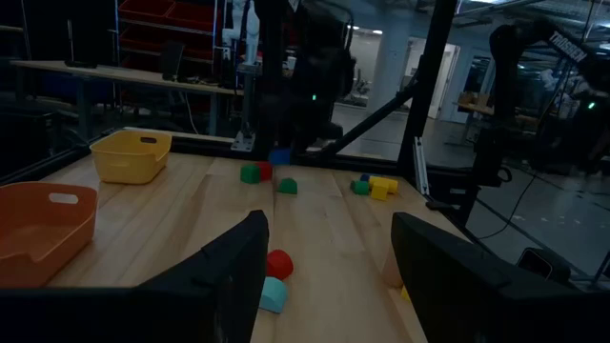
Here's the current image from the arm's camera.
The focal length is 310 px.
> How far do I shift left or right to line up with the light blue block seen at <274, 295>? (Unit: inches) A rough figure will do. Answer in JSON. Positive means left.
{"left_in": 2}
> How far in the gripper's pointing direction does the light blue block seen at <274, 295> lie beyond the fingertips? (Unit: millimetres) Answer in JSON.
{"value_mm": 157}
